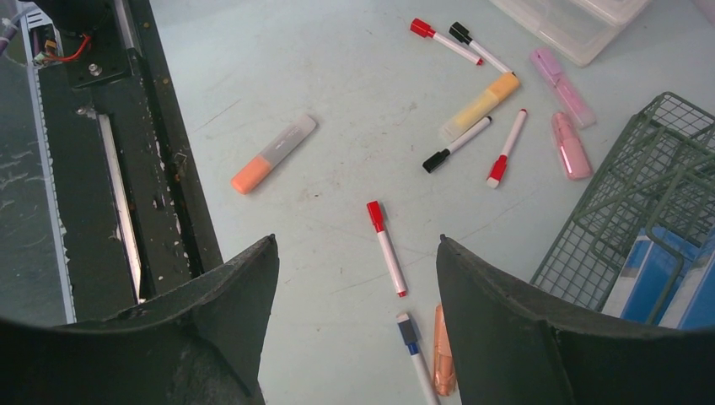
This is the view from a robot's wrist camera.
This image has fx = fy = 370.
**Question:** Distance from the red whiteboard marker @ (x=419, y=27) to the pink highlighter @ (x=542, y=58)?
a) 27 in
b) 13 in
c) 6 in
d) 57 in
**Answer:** c

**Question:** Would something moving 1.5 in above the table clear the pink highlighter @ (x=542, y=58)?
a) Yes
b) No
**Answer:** a

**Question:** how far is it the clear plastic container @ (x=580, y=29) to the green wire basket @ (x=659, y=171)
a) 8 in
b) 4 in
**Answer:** a

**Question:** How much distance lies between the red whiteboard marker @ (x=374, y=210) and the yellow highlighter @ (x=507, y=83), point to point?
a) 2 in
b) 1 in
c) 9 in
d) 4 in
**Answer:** c

